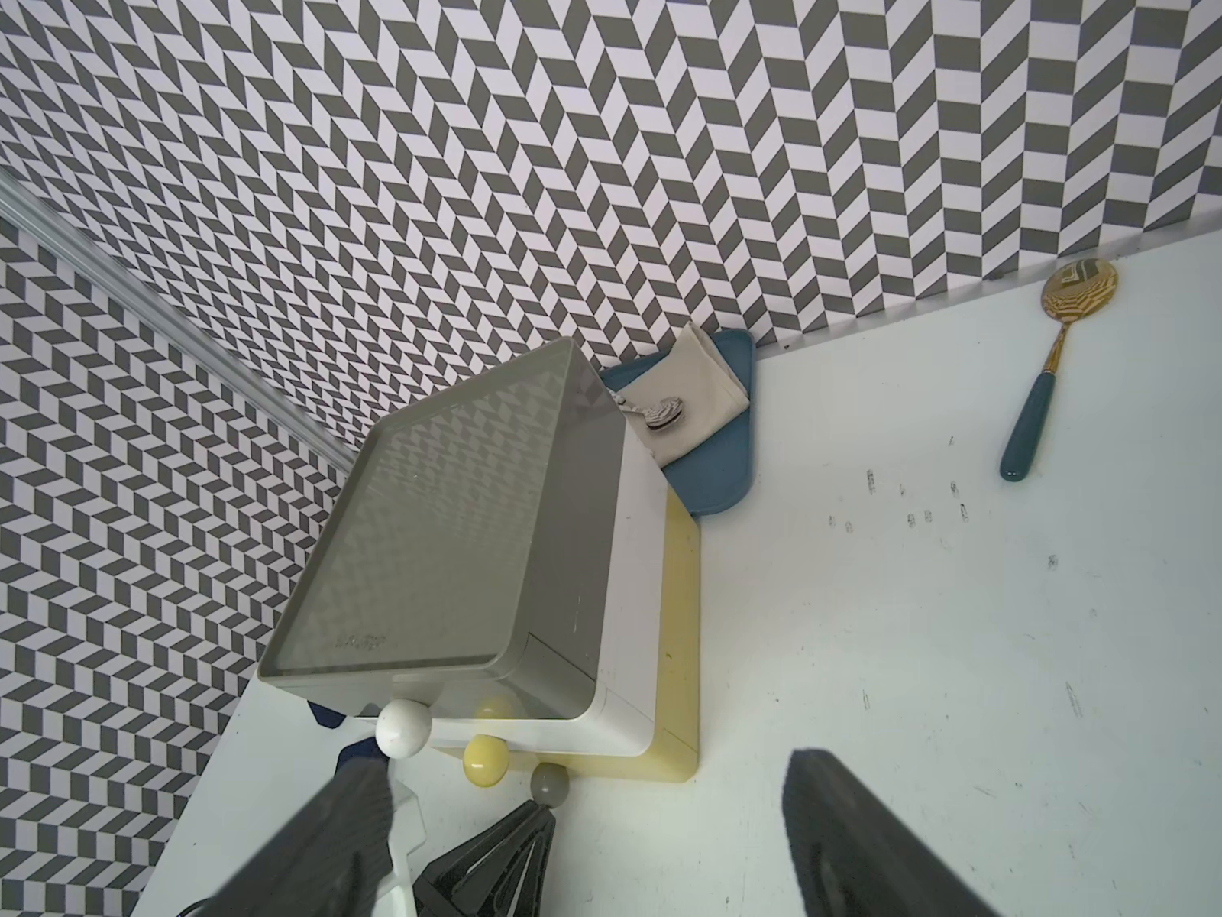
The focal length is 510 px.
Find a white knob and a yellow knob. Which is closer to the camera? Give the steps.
White knob: at (405, 720), depth ≈ 26.2 cm
Yellow knob: at (487, 753), depth ≈ 30.8 cm
Compare the depths: 26.2 < 30.8
Closer to the camera: white knob
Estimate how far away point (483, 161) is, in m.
0.469
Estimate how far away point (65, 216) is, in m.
0.623
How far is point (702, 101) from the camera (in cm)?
39.7
